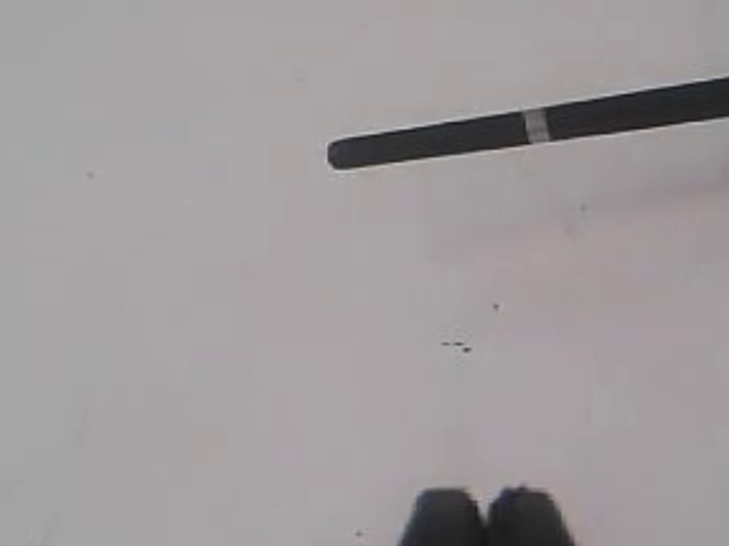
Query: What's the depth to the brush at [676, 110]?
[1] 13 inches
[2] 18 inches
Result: 1
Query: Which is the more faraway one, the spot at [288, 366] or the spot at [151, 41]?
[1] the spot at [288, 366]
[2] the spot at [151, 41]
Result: 2
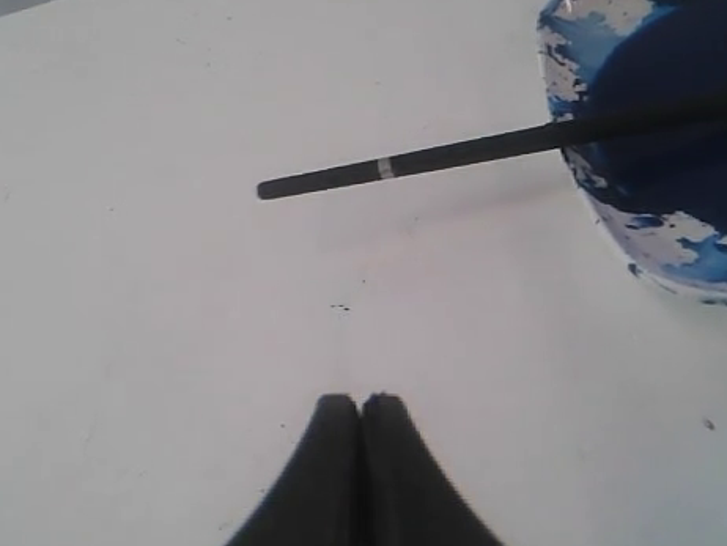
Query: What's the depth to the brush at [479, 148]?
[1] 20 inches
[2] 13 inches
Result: 2
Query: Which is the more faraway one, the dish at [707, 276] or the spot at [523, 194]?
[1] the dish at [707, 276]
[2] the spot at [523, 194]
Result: 2
